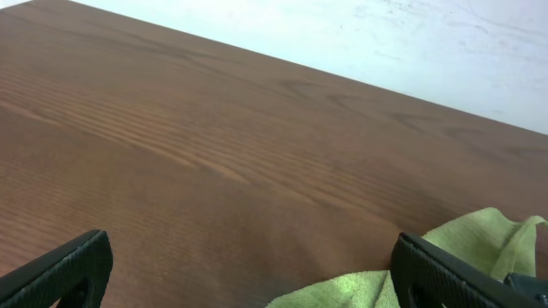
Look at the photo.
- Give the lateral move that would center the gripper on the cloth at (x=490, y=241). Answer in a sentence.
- The left/right displacement of the cloth at (x=490, y=241) relative to the tool tip is 25 centimeters to the right.
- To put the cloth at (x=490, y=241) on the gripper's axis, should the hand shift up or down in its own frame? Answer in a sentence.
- For pointing at the cloth at (x=490, y=241), the required vertical shift in the gripper's own frame is down.
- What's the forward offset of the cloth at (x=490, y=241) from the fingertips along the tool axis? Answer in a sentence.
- The approach-axis offset between the TCP and the cloth at (x=490, y=241) is 17 centimeters.
